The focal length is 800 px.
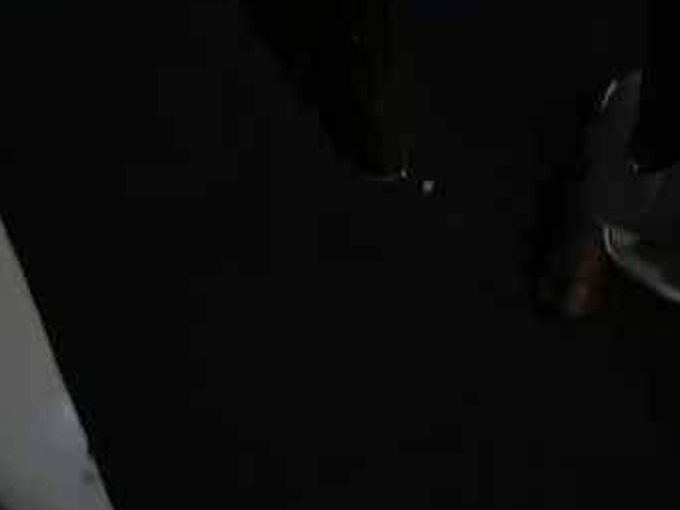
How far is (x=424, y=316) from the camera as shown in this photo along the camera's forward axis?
0.64m

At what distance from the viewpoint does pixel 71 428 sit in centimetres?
66.5

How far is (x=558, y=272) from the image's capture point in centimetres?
61.8

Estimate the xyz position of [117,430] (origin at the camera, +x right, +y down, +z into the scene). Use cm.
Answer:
(-17.5, 14.0, 66.1)

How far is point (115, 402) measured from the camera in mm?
666

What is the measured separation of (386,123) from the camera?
0.304 feet

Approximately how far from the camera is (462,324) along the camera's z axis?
640mm

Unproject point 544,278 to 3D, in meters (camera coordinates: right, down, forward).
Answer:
(0.165, 0.019, 0.625)

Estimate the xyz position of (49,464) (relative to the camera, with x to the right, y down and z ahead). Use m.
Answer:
(-0.227, 0.166, 0.661)

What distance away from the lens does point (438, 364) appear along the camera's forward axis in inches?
25.16

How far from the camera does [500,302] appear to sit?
2.091 ft

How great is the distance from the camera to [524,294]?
63.6 centimetres
